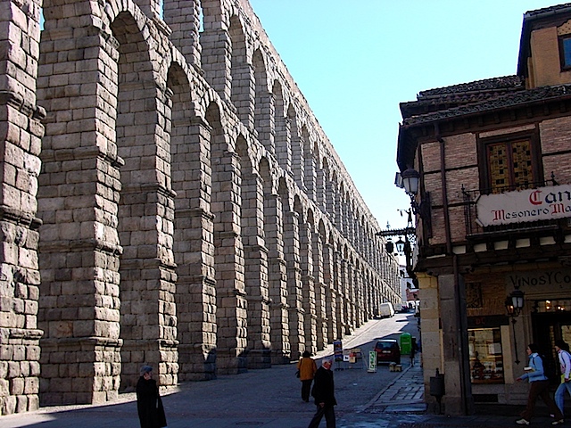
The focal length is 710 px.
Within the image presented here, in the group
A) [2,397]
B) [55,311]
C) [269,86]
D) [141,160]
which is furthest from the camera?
[269,86]

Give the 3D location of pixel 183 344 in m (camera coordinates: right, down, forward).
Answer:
(-3.43, 4.39, 23.97)

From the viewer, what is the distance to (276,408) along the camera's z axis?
53.6ft

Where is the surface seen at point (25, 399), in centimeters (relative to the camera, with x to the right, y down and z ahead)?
(-515, 368, 1413)

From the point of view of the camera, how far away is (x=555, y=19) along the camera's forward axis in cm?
1802

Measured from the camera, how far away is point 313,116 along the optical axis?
53406 millimetres

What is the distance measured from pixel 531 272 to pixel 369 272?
62410 millimetres

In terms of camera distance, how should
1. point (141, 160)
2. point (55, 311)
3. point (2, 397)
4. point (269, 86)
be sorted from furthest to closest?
point (269, 86), point (141, 160), point (55, 311), point (2, 397)

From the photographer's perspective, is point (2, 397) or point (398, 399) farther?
point (398, 399)

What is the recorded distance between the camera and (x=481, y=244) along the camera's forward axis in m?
14.8

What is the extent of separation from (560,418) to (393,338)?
37829mm

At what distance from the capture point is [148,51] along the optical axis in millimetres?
21531

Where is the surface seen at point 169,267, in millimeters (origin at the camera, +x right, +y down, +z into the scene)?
(-3405, 1552, 20891)

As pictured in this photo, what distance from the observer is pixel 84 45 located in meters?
18.3

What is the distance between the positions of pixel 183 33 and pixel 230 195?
642 cm

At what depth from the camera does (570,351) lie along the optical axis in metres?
17.3

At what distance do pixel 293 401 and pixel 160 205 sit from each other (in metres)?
6.84

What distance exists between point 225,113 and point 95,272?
13.2 meters

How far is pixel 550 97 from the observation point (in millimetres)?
14930

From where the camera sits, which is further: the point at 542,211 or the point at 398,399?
the point at 398,399

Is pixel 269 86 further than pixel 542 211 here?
Yes

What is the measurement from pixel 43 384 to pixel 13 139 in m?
5.97

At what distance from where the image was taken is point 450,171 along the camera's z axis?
1581 cm
